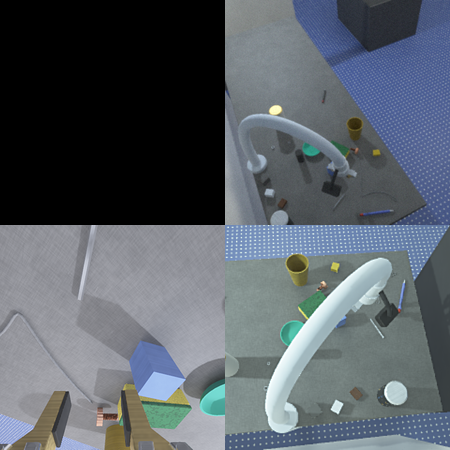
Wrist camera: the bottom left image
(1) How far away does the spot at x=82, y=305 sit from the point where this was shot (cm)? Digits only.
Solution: 15.0
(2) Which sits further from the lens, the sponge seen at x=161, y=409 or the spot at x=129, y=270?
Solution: sponge seen at x=161, y=409
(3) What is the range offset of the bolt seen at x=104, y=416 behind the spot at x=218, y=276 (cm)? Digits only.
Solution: 9.7
